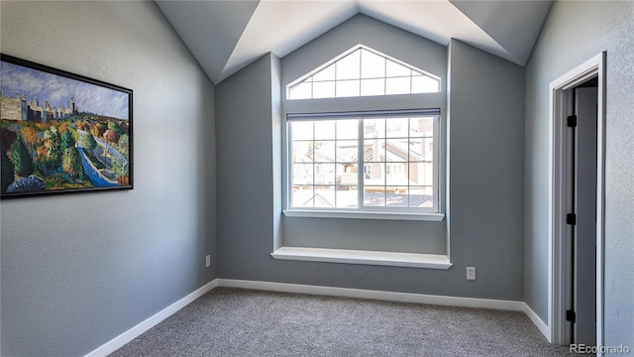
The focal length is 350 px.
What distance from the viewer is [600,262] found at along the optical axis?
1897mm

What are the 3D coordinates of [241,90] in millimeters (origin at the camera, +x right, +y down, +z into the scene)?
(-805, -932, 3734)

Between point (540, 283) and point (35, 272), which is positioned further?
point (540, 283)

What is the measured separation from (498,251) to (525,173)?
745mm

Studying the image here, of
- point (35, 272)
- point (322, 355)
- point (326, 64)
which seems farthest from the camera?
point (326, 64)

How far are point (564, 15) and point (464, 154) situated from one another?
129 centimetres

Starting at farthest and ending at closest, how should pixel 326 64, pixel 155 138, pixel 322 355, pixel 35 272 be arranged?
pixel 326 64 → pixel 155 138 → pixel 322 355 → pixel 35 272

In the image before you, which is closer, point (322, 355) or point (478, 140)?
point (322, 355)

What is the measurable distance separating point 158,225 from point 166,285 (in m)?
0.54

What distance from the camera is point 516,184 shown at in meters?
3.17

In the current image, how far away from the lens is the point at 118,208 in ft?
8.36

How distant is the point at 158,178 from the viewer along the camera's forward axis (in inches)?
117

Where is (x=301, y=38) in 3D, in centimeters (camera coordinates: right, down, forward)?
(-16, -147, 367)

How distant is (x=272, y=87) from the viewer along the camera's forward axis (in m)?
3.69

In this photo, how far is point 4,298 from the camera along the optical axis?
183 centimetres

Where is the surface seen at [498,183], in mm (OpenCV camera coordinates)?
(1658, 50, 3205)

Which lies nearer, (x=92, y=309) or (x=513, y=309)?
(x=92, y=309)

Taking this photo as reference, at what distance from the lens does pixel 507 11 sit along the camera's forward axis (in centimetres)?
265

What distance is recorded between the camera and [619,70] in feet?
5.76

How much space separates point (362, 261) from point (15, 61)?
9.74ft

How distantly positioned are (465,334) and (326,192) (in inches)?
75.2

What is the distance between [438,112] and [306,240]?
1939mm

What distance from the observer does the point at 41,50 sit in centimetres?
201
